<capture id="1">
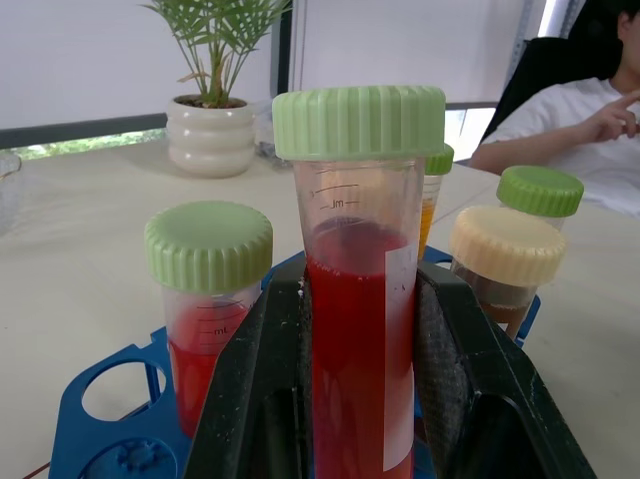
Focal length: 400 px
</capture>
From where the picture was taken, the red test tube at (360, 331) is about 8.0 centimetres away.
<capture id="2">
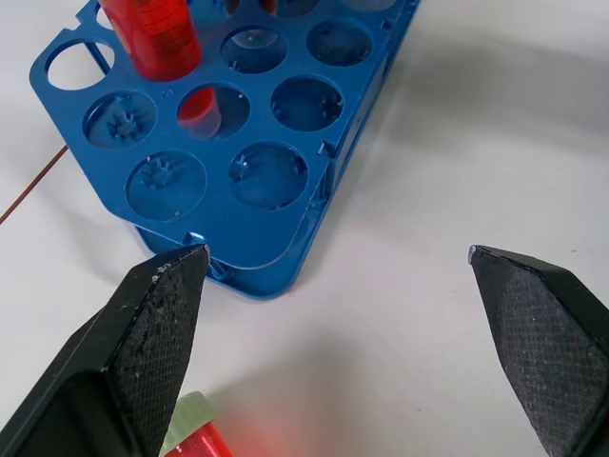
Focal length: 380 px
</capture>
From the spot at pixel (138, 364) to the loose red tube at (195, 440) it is 7.8 centimetres.
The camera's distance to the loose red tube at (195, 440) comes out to 12.4 centimetres.
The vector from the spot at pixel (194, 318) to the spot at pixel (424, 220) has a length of 12.3 centimetres.
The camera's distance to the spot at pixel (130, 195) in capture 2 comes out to 13.8 centimetres.
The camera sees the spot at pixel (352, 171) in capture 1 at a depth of 7.2 centimetres.
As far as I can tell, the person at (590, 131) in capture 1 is 79.7 centimetres from the camera.
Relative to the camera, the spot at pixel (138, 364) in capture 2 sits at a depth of 6.3 centimetres.
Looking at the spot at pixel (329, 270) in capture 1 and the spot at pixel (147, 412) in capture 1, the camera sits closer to the spot at pixel (329, 270) in capture 1.
